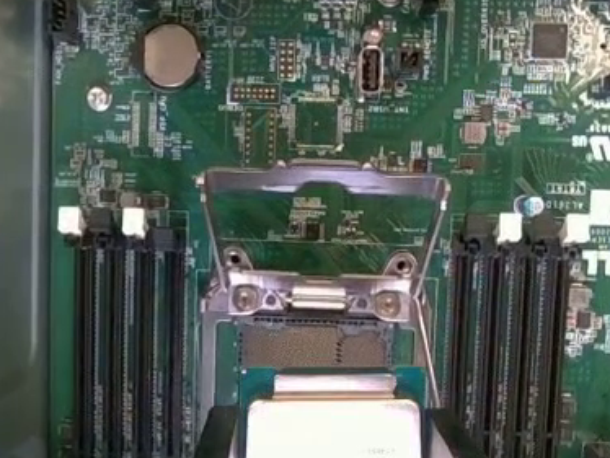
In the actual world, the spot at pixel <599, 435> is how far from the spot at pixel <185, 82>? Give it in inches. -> 7.1
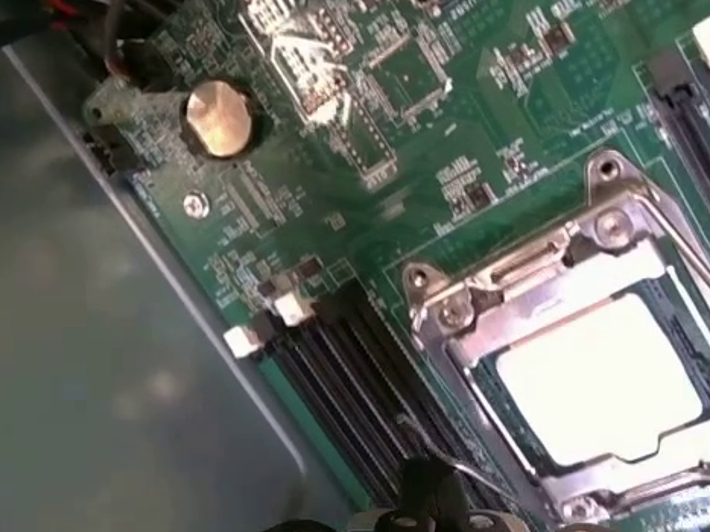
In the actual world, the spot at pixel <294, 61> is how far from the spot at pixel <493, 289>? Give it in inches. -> 3.1
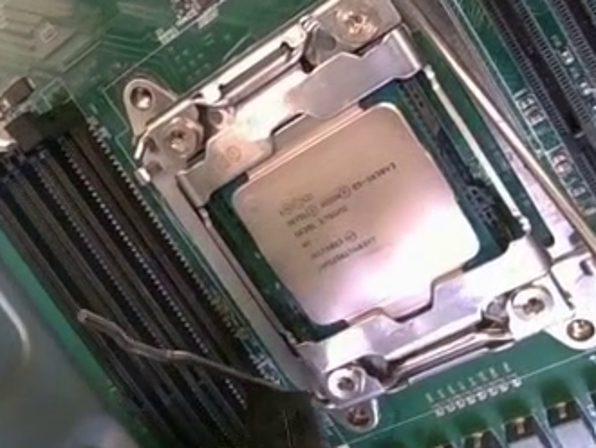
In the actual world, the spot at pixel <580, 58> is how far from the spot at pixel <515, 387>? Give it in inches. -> 2.9
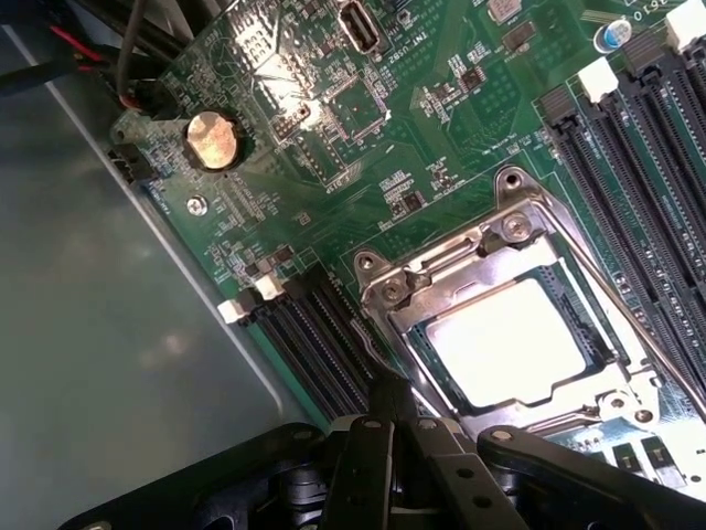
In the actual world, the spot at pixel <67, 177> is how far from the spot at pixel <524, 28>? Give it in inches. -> 6.0
